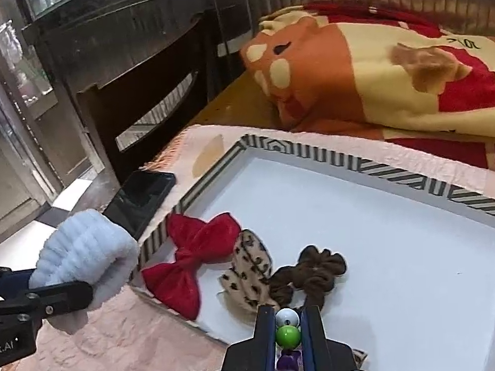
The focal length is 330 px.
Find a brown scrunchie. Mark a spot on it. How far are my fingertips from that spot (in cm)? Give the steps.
Where the fingertips would meet: at (283, 322), depth ≈ 12.9 cm
Brown scrunchie: at (314, 273), depth ≈ 25.9 cm
Forward = object depth − fingertip depth = 25.9 − 12.9 = 13.0 cm
Right of the fingertips ≈ 2.6 cm
Down from the fingertips ≈ -0.3 cm
Distance = √(forward² + right² + down²) = √(13.0² + 2.6² + (-0.3)²) = 13.3 cm
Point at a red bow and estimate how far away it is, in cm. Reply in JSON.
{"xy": [202, 242], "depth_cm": 30.2}
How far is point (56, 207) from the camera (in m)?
1.722
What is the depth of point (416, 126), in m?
0.338
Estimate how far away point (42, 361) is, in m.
0.254
